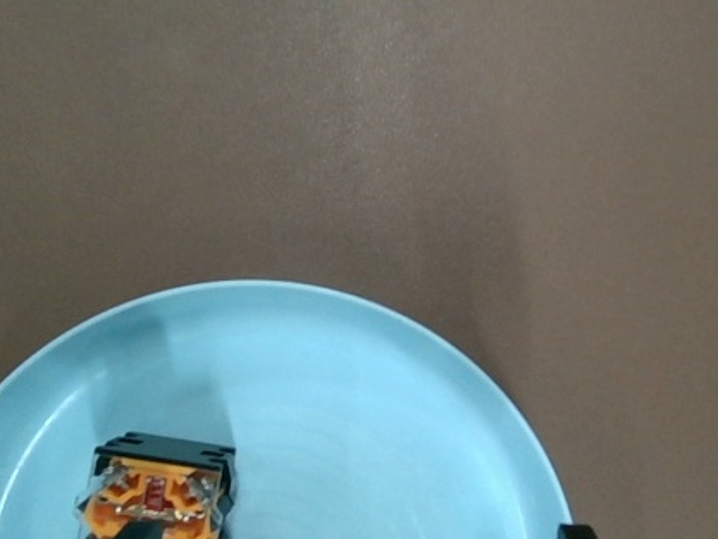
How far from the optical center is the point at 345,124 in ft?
0.671

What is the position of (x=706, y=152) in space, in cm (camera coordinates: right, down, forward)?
(11.1, -3.7, 20.7)

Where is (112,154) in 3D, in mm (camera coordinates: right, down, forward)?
(-72, -34, 203)

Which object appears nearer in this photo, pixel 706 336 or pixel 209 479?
pixel 209 479

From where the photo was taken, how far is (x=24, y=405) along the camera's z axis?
186 mm

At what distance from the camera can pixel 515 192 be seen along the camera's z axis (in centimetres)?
20.5

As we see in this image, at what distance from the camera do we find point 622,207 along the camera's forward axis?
0.675 ft

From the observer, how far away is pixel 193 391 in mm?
196

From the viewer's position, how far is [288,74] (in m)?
0.205

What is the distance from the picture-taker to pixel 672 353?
0.670 feet

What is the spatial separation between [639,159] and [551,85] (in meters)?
0.036

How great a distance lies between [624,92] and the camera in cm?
20.7

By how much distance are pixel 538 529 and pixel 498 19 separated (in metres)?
0.155

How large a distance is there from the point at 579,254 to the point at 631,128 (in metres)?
0.043

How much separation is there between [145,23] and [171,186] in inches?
1.92

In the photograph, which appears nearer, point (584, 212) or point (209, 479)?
point (209, 479)

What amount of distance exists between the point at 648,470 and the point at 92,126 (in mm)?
200

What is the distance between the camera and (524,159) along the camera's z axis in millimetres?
205

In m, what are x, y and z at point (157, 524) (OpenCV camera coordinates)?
(-0.045, 0.057, 0.148)

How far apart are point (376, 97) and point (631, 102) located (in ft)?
0.262
